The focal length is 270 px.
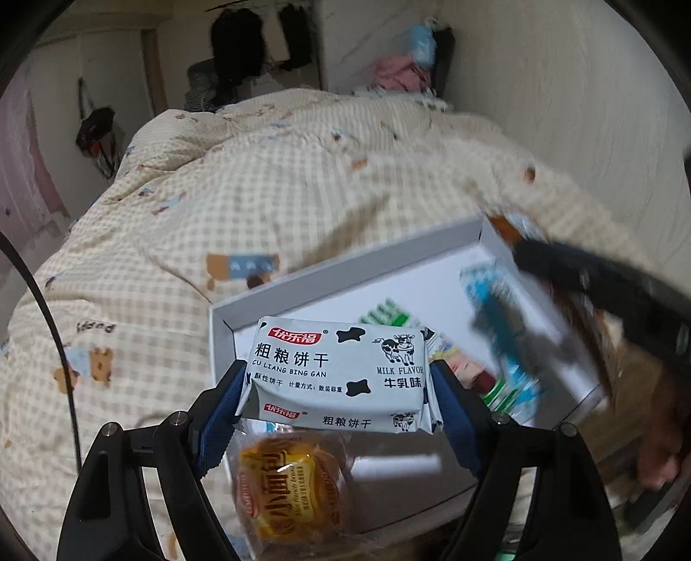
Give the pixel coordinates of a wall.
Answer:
(561, 108)

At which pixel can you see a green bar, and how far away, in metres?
(384,317), 0.205 metres

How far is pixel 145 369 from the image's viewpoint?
156mm

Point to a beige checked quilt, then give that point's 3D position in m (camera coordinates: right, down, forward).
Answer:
(268, 194), at (-0.073, -0.105, 0.257)

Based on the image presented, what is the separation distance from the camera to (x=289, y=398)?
0.283 ft

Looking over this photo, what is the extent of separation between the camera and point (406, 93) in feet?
3.252

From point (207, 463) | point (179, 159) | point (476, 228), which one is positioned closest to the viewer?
point (207, 463)

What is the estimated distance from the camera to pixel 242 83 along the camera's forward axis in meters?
1.643

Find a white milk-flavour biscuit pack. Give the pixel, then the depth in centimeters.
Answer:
[340,373], 9.8 centimeters

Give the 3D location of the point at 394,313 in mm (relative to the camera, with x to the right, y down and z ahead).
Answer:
(45, 15, 206)

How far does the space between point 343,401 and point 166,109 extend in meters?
2.917

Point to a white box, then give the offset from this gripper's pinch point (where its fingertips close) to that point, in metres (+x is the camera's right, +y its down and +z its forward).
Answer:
(302, 283), offset (-0.029, -0.044, 0.080)

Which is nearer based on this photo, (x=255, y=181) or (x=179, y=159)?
(x=255, y=181)

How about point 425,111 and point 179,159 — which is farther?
point 425,111

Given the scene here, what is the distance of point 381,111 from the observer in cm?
57.5

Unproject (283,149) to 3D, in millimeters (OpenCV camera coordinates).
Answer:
(-74, -194, 312)

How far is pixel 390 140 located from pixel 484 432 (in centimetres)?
62.7

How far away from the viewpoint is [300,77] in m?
1.689

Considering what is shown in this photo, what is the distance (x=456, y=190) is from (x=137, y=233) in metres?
0.396

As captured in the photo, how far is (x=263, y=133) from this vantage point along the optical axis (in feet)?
1.526

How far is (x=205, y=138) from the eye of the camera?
581mm

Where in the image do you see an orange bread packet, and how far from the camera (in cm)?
(289, 487), 9.8 cm

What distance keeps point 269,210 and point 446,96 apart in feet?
4.913
